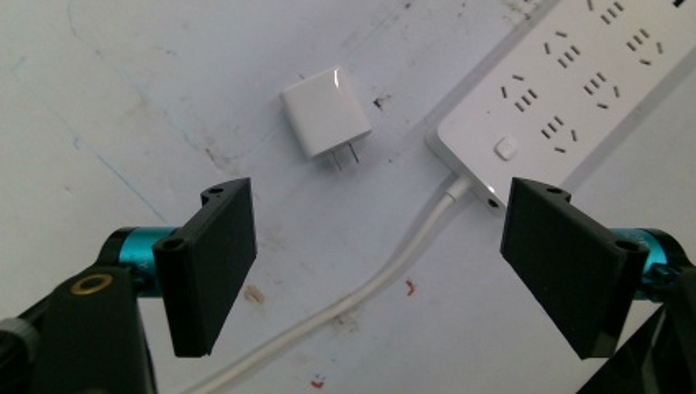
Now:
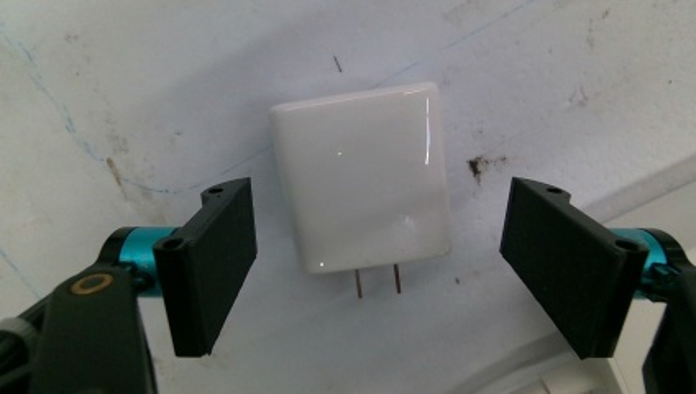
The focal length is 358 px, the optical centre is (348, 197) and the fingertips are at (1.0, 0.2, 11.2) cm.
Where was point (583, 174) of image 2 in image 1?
[427, 92]
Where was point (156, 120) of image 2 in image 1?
[226, 124]
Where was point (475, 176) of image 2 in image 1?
[379, 108]
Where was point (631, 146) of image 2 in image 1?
[442, 75]
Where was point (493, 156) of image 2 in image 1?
[383, 96]
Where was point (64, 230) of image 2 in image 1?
[188, 193]
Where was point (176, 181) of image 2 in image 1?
[241, 150]
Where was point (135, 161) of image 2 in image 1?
[219, 146]
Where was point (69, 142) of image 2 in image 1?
[187, 146]
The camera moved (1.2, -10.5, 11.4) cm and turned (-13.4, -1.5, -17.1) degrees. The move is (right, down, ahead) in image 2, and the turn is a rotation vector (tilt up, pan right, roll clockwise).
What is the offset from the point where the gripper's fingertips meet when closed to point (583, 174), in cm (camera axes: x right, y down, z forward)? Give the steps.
Match in image 1: (427, 92)
Lens distortion: small
Corrected for the turn = (427, 92) rotated by (13.4, 1.5, 17.1) degrees = (488, 26)
Parallax in y = 26 - 174 = -148 px
Pixels from centre = 26 - 197 = -171 px
Depth = (focal length * move down - pixels from centre * move ahead) / parallax = (358 * (-10.5) - (-171) * 11.4) / (-148) = (-3759 - (-1949.4)) / (-148) = -1809.6 / (-148) = 12.2 cm
Right of the camera = (x - centre x) * depth / focal length = (583 - 348) * 12.2 / 358 = 8.0 cm
Down from the camera = (y - centre y) * depth / focal length = (174 - 197) * 12.2 / 358 = -0.8 cm
From the fingertips = (right, down, depth) - fingertips = (8.0, -0.8, 12.2) - (1.0, 0.2, 11.2) = (7.0, -1.0, 1.0) cm
If I closed now, would that point be between the fingertips? no
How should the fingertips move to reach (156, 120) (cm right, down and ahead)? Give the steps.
Match in image 1: (226, 124)
Lens distortion: small
Corrected for the turn = (226, 124) rotated by (13.4, 1.5, 17.1) degrees = (268, -3)
Parallax in y = -3 - 120 = -123 px
Pixels from centre = -3 - 197 = -200 px
Depth = (focal length * move down - pixels from centre * move ahead) / parallax = (358 * (-10.5) - (-200) * 11.4) / (-123) = (-3759 - (-2280)) / (-123) = -1479 / (-123) = 12.0 cm
Right of the camera = (x - centre x) * depth / focal length = (156 - 348) * 12.0 / 358 = -6.4 cm
Down from the camera = (y - centre y) * depth / focal length = (120 - 197) * 12.0 / 358 = -2.6 cm
From the fingertips = (right, down, depth) - fingertips = (-6.4, -2.6, 12.0) - (1.0, 0.2, 11.2) = (-7.4, -2.8, 0.8) cm
If I closed now, would that point be between the fingertips? no
